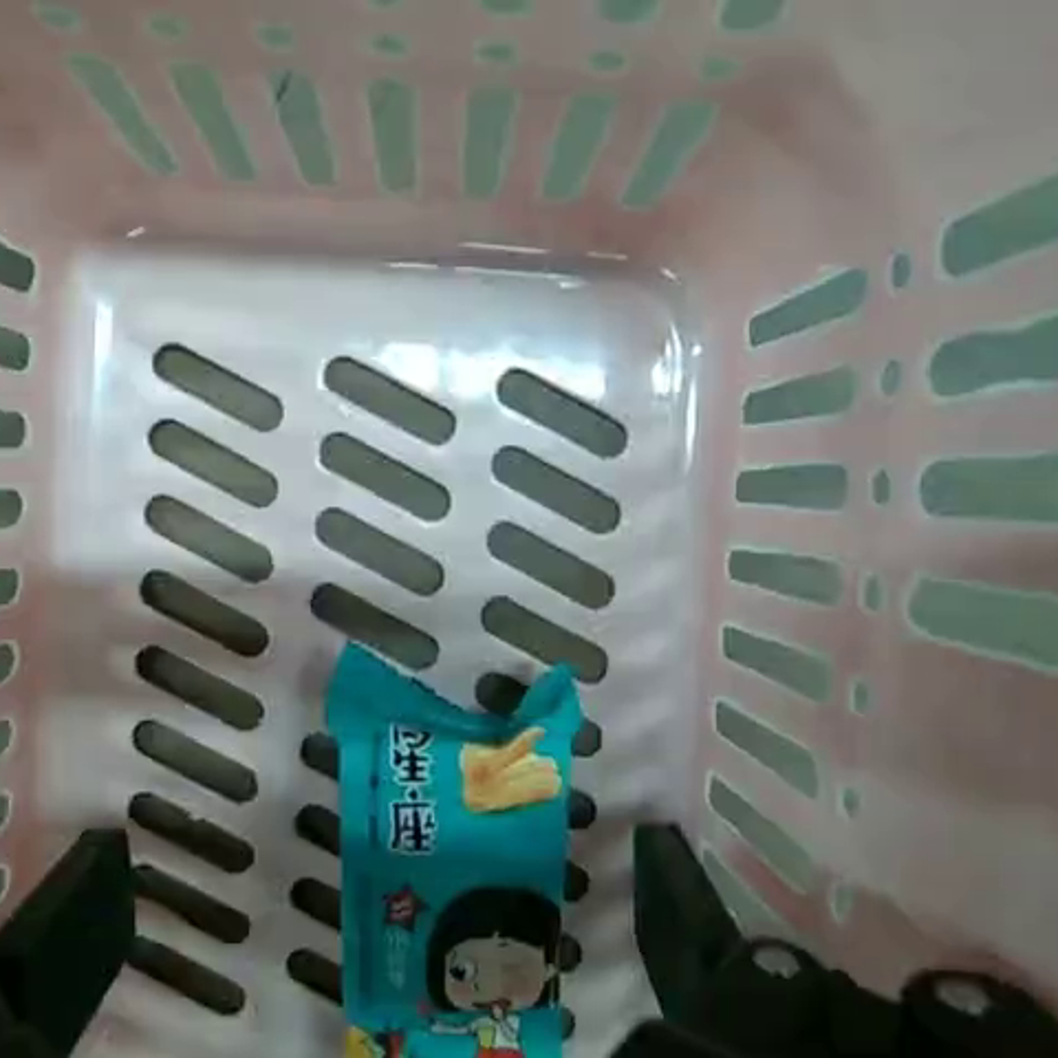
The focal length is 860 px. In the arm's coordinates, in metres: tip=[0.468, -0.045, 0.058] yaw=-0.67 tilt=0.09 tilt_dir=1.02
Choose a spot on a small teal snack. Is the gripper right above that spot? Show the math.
Small teal snack: pixel (455, 862)
Where the gripper would land: (395, 803)
Gap right in the image: about 0.012 m
Gap up in the image: about -0.012 m
Image right, in the arm's axes = (cos(yaw), sin(yaw)) = (cos(-0.67), sin(-0.67)) = (0.784, -0.621)
Image up, in the arm's axes = (-sin(yaw), cos(yaw)) = (0.621, 0.784)
Move = gap right * image right + gap up * image up = 0.012 * (0.784, -0.621) + (-0.012) * (0.621, 0.784) = (0.002, -0.017) m
Goal = tip + move = (0.468, -0.045) + (0.002, -0.017) = (0.470, -0.062) m
Distance to move = sqrt(0.002^2 + (-0.017)^2) = 0.017 m
Lined up (within 0.02 m)? 0.017 < 0.02, so yes
